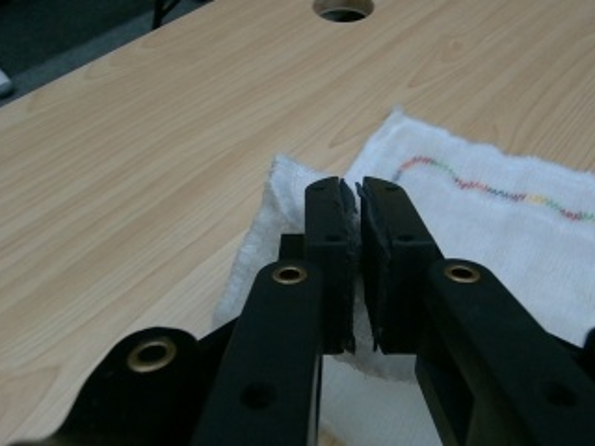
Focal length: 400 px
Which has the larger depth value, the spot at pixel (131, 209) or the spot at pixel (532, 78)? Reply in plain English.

Looking at the spot at pixel (131, 209) and the spot at pixel (532, 78), the one further back is the spot at pixel (532, 78).

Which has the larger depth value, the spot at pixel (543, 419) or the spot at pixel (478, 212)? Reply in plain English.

Looking at the spot at pixel (543, 419) and the spot at pixel (478, 212), the one further back is the spot at pixel (478, 212).

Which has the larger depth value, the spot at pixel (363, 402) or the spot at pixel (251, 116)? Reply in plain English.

Looking at the spot at pixel (363, 402) and the spot at pixel (251, 116), the one further back is the spot at pixel (251, 116).

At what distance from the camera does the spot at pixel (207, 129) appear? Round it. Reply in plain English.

Measured from the camera, the spot at pixel (207, 129) is 0.25 m away.

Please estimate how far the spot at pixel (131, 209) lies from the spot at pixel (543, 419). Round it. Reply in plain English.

Measured point to point, the spot at pixel (131, 209) and the spot at pixel (543, 419) are 0.21 m apart.

